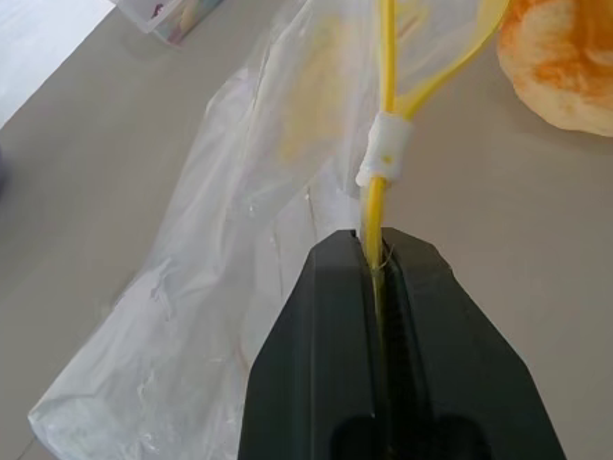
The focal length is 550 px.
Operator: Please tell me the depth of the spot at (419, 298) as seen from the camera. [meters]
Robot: ~0.073 meters
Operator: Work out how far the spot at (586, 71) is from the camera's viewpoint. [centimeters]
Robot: ~16.1 centimeters
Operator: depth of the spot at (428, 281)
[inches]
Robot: ~3.0 inches
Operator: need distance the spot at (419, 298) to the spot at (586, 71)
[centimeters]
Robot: ~12.6 centimeters
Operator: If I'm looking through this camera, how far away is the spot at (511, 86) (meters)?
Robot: ~0.206 meters
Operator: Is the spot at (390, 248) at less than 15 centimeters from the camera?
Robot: yes
